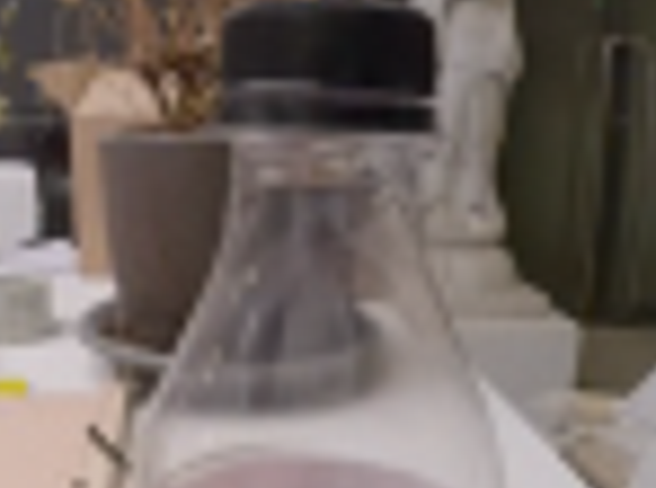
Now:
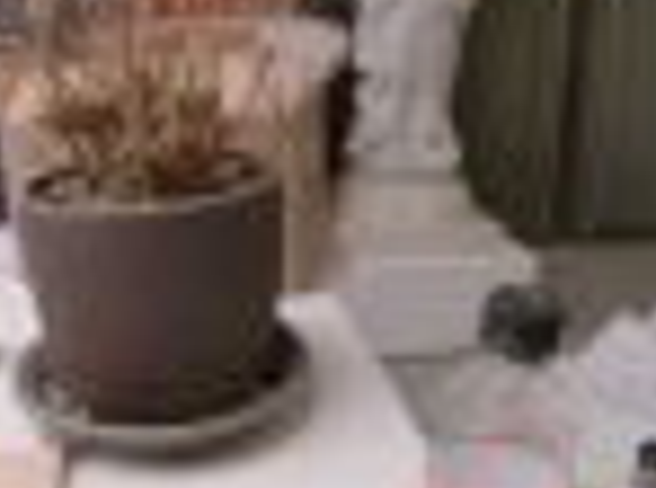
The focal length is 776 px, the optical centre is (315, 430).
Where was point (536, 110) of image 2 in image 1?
[575, 190]
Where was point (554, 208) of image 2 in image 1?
[595, 286]
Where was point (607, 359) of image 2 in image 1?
out of view
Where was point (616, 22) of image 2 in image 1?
[653, 101]
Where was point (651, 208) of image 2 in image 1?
out of view
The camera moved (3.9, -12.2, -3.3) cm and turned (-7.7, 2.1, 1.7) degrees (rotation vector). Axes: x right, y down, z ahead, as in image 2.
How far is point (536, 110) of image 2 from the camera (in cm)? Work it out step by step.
In image 1: (575, 190)
Lens distortion: too large to triangulate
Estimated depth ≈ 304.3 cm
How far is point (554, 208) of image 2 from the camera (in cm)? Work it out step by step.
In image 1: (595, 286)
Lens distortion: too large to triangulate
Estimated depth ≈ 333.0 cm
